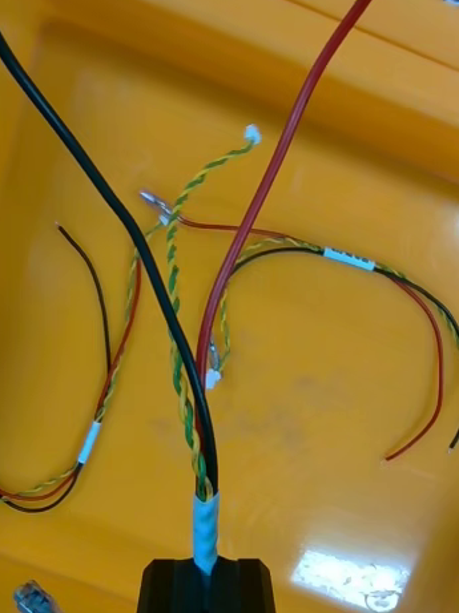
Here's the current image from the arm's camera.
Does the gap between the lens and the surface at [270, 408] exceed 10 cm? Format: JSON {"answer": true}
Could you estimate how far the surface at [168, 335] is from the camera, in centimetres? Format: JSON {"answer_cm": 25.0}
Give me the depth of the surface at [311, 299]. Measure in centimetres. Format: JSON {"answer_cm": 24.6}
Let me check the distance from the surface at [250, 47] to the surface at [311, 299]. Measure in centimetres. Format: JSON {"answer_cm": 11.7}
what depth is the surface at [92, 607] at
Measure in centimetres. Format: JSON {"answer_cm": 27.7}
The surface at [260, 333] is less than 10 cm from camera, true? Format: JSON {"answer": false}
